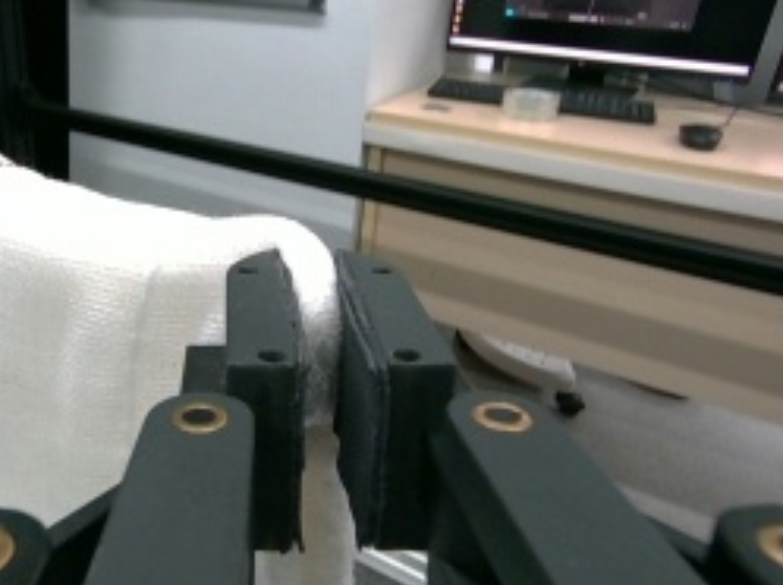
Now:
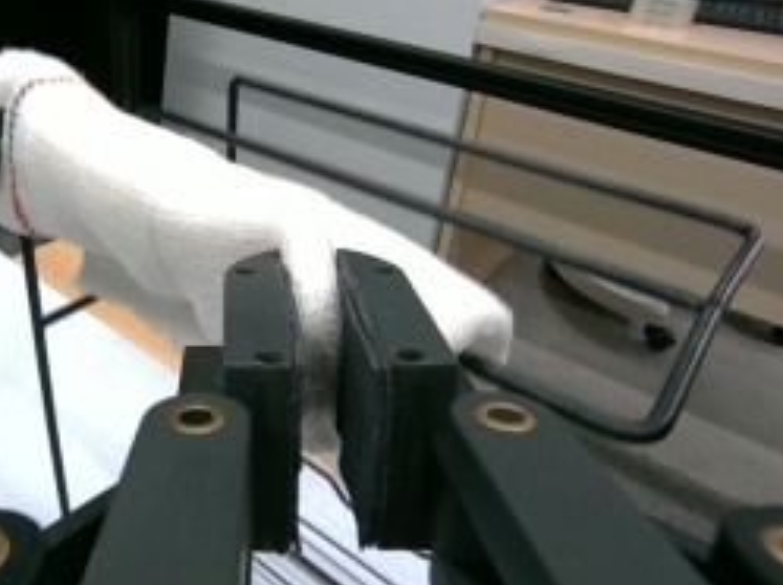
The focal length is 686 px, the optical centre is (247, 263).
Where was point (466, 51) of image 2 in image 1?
[356, 158]
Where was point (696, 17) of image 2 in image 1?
[560, 109]
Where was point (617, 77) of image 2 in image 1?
[497, 170]
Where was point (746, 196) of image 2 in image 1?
[626, 274]
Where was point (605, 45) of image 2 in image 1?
[482, 142]
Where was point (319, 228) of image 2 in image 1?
moved
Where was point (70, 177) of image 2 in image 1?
moved
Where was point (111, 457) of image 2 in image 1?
out of view
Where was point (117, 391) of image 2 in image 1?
out of view
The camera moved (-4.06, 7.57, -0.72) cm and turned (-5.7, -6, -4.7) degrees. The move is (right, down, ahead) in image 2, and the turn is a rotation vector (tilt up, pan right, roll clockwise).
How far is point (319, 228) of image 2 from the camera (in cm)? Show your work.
Same point in image 1: it moved, so can't triangulate
Depth by eye ≈ 9.8 cm
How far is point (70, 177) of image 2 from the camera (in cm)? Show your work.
Same point in image 1: it moved, so can't triangulate
Depth by eye ≈ 15.2 cm
